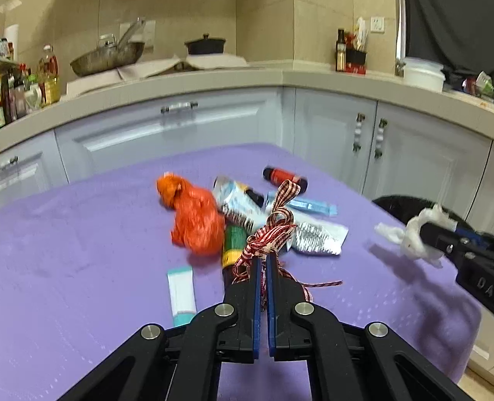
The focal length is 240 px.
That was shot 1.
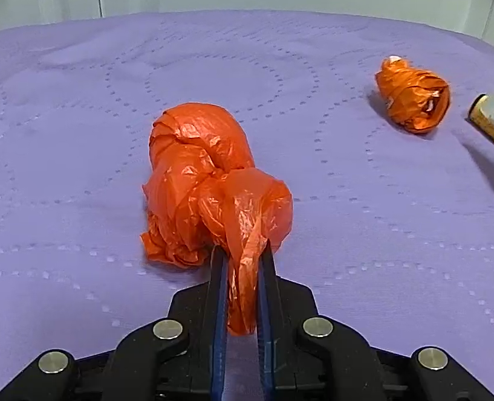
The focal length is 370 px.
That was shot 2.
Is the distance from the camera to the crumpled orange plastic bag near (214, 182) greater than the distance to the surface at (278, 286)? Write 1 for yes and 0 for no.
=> 1
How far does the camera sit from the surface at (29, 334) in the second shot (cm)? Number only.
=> 13.2
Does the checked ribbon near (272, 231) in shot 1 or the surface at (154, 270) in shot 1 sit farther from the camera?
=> surface at (154, 270) in shot 1
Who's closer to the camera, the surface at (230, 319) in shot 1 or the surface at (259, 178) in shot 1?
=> surface at (230, 319) in shot 1
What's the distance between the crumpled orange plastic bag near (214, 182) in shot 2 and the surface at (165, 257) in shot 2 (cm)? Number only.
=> 4.5
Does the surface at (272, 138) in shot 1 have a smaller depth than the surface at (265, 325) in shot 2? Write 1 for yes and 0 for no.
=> 0
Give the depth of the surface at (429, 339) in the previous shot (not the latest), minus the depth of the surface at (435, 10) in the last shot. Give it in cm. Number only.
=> -56.2
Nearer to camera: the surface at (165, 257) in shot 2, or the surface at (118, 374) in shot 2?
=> surface at (118, 374) in shot 2
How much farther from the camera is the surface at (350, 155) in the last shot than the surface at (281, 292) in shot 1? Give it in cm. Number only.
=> 12.8
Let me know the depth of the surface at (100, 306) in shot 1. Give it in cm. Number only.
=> 16.7
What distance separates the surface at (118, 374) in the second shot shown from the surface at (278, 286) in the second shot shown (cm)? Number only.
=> 4.7
